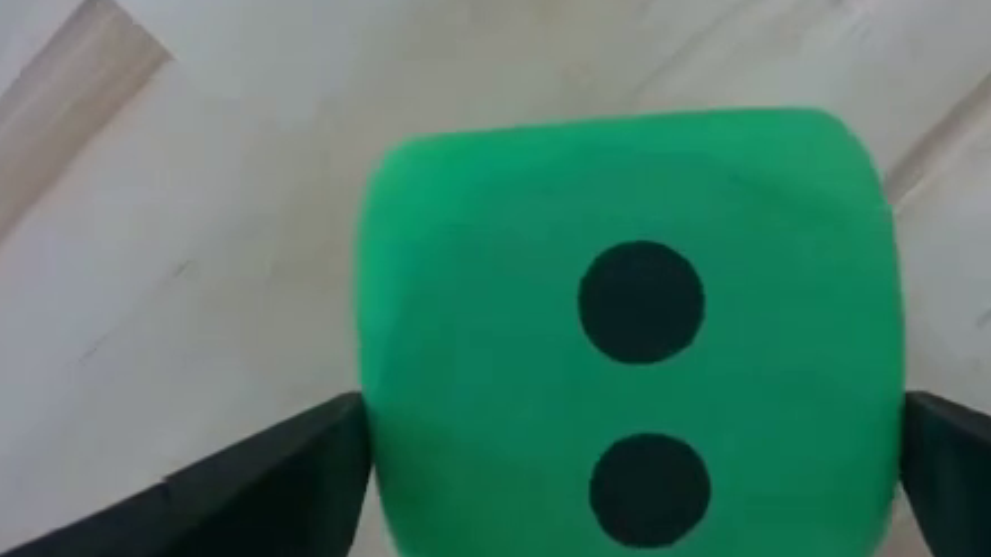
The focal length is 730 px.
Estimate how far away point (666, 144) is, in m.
0.099
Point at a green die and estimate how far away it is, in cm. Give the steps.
Pixel: (632, 311)
Edges: (368, 402), (901, 364)
Size in the image = sqrt((901 - 368)^2 + (402 - 364)^2) = 534 px
True size ≈ 7.5 cm
Depth = focal length * true size / size in the image = 730 * 7.5 / 534 = 10.3 cm
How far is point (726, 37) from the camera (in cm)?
16.8
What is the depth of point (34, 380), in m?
0.183
